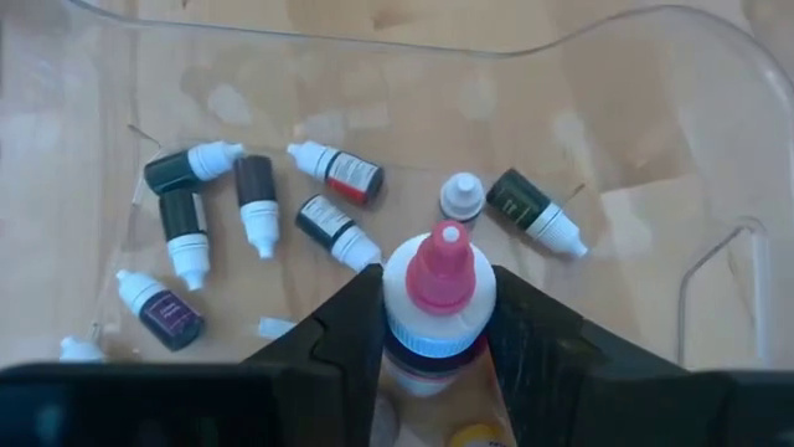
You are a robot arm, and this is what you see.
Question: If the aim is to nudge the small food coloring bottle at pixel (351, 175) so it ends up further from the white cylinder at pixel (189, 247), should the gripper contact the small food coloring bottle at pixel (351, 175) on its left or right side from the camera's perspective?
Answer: left

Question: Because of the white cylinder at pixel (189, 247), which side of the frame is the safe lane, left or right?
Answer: right

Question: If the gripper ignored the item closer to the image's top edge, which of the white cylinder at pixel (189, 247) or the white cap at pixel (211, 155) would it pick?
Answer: the white cylinder

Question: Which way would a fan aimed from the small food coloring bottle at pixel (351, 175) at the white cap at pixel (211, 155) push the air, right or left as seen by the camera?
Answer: left

